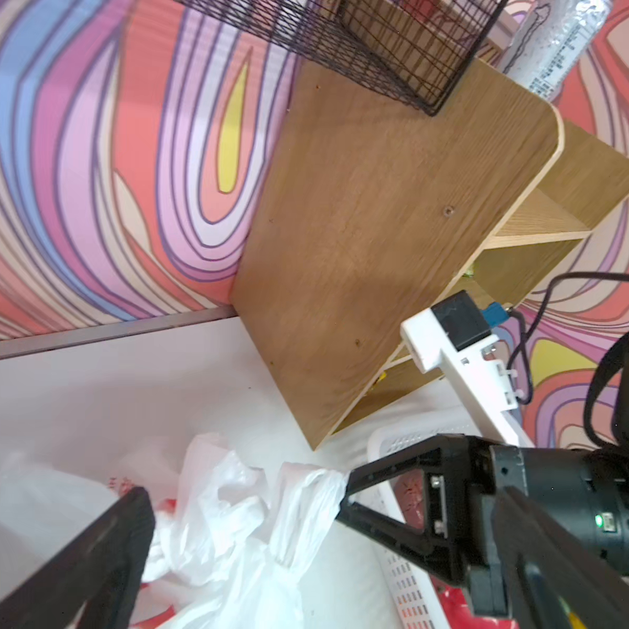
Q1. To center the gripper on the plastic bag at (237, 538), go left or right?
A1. Left.

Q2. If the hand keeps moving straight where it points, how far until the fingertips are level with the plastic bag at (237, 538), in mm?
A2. About 63 millimetres.

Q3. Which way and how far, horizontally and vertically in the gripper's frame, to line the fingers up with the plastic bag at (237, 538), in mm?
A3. Left 47 millimetres; down 111 millimetres.

